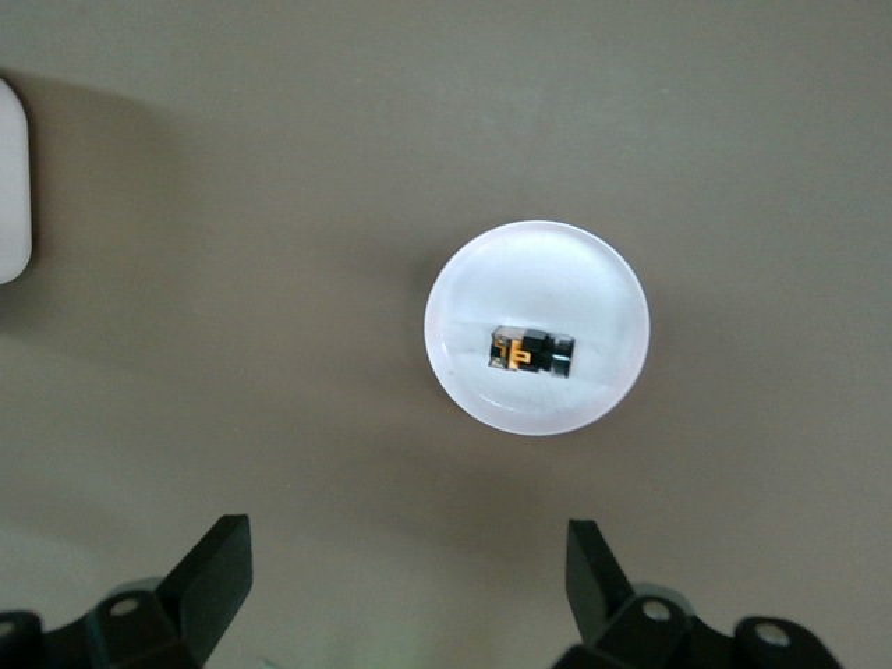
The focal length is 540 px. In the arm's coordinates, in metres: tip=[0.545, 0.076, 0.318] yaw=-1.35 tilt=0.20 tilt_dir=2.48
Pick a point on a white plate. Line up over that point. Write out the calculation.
White plate: at (544, 275)
Going straight down, the gripper lands at: (489, 319)
Gap right in the picture ~ 0.045 m
Gap up in the picture ~ 0.039 m
Picture right, in the arm's axes = (cos(yaw), sin(yaw)) = (cos(-1.35), sin(-1.35)) = (0.219, -0.976)
Picture up, in the arm's axes = (-sin(yaw), cos(yaw)) = (0.976, 0.219)
Move = gap right * picture right + gap up * picture up = 0.045 * (0.219, -0.976) + 0.039 * (0.976, 0.219) = (0.048, -0.035) m
Goal = tip + move = (0.545, 0.076) + (0.048, -0.035) = (0.593, 0.041) m
Length of the move = sqrt(0.048**2 + (-0.035)**2) = 0.059 m
Lined up already (within 0.02 m)? 0.059 >= 0.02, so no
